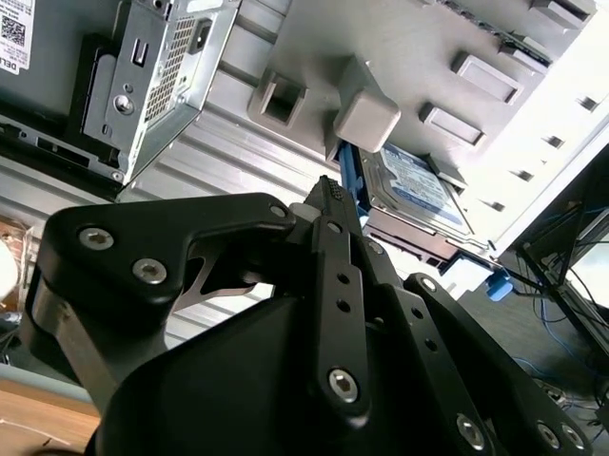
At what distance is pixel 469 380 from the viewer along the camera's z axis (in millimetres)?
93

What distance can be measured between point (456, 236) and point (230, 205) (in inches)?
6.93

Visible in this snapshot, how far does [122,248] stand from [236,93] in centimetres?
29.0

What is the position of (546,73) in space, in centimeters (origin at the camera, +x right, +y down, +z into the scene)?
(19.0, -11.9, 29.1)

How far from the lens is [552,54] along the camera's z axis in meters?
0.30

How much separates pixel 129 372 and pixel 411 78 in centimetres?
31.7

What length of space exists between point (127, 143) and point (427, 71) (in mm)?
246

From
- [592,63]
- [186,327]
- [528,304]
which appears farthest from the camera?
[528,304]

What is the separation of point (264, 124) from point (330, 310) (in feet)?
0.96

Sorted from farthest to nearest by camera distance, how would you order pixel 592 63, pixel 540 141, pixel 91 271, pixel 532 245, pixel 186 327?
1. pixel 532 245
2. pixel 186 327
3. pixel 540 141
4. pixel 592 63
5. pixel 91 271

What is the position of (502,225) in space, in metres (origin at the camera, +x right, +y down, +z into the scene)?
(0.214, 0.000, 0.401)

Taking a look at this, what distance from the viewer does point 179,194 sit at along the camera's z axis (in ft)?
1.29

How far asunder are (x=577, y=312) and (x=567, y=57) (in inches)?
37.64

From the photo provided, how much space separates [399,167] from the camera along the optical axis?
295mm

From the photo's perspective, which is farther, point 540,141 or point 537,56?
point 540,141

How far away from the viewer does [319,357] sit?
67 millimetres

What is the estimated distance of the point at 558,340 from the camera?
5.324ft

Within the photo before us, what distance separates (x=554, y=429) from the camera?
7.7cm

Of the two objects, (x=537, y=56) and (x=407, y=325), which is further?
(x=537, y=56)

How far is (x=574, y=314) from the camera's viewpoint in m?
1.01

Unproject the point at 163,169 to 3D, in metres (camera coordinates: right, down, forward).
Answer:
(-0.141, -0.057, 0.379)

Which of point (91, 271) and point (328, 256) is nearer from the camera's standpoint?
point (91, 271)

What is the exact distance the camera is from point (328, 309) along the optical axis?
0.08m
